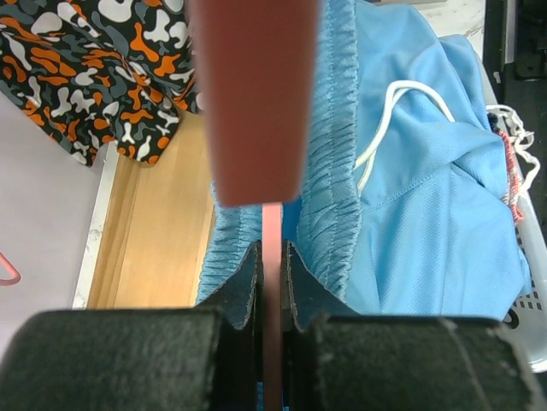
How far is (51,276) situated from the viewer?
0.645 meters

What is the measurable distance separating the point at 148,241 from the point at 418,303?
50.3 centimetres

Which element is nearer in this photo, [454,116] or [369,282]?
[369,282]

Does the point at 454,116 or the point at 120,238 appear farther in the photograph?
the point at 120,238

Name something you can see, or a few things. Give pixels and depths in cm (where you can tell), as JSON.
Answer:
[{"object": "gathered waistband", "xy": [334, 171], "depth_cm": 17.7}, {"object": "thin pink hanger", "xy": [272, 231]}]

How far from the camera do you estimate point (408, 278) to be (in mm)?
269

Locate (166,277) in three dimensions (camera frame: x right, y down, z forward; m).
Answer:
(-0.198, 0.125, 0.590)

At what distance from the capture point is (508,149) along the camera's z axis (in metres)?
0.319

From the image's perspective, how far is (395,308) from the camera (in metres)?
0.262

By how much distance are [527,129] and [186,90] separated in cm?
49.1

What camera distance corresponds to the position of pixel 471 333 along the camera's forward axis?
0.033 m

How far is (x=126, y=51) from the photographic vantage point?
46.0cm

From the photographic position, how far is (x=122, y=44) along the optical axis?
0.449 m

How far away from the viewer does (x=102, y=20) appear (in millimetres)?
419

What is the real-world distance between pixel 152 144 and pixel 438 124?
516 mm

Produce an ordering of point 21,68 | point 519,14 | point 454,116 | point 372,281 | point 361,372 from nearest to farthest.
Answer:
point 361,372 → point 372,281 → point 454,116 → point 519,14 → point 21,68

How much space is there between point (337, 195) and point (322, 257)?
0.106 feet

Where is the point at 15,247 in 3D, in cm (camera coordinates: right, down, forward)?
(-46.6, 7.1, 58.7)
